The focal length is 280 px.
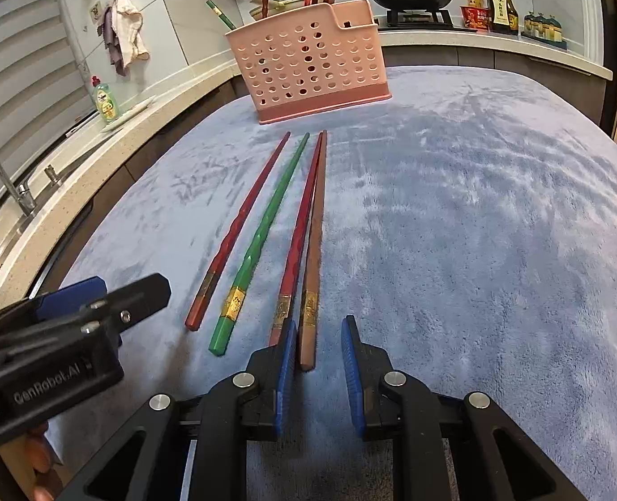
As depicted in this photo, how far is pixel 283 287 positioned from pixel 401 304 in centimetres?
6.1

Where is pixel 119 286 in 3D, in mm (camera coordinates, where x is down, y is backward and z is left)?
(29, -200, 165)

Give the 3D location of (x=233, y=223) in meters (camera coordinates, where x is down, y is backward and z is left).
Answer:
(-0.020, -0.202, 0.056)

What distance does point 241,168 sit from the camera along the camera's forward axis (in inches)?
10.60

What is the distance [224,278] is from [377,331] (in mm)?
101

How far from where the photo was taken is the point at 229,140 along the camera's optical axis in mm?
346

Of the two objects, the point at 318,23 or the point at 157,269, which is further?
the point at 318,23

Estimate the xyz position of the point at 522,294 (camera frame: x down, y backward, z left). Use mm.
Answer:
(21, -103, -103)

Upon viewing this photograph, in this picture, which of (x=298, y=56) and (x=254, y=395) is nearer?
(x=254, y=395)

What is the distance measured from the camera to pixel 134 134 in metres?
0.407

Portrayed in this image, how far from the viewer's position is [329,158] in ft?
0.762

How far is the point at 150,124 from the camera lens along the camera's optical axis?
44.0 cm

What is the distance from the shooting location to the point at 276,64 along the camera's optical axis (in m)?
0.288

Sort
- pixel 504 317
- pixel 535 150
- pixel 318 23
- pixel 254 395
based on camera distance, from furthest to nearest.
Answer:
pixel 318 23 → pixel 535 150 → pixel 504 317 → pixel 254 395

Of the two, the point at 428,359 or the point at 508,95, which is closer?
the point at 428,359

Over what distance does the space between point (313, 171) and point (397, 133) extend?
0.093 metres

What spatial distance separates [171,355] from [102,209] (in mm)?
364

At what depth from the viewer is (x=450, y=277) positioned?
0.408ft

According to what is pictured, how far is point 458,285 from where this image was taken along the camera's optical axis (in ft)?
0.394

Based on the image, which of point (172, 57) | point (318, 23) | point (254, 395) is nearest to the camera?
point (254, 395)

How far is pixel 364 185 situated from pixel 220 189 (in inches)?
5.43

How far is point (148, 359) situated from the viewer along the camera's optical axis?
0.465 feet

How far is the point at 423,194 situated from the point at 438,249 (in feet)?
0.161
